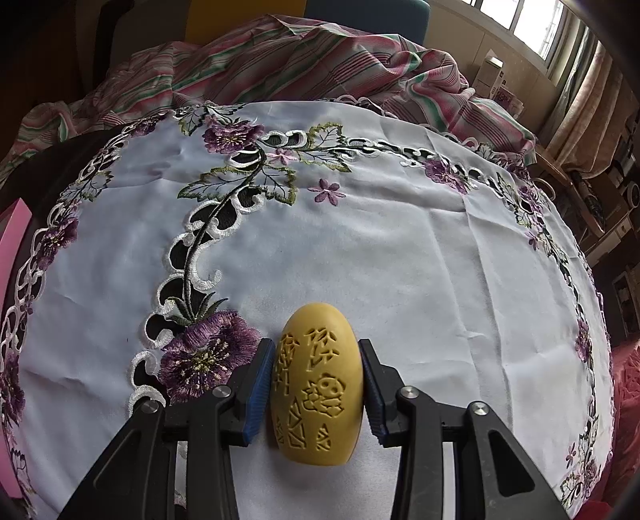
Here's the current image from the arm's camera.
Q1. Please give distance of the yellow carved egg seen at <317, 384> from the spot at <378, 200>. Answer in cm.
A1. 15.3 centimetres.

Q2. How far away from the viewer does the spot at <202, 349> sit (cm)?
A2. 11.6 centimetres.

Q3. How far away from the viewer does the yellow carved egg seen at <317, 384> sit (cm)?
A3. 9.1 centimetres.

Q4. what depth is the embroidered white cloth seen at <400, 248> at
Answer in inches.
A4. 6.6 inches.

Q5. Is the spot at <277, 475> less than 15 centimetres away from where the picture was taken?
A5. Yes.

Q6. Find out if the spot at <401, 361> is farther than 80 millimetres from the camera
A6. Yes.

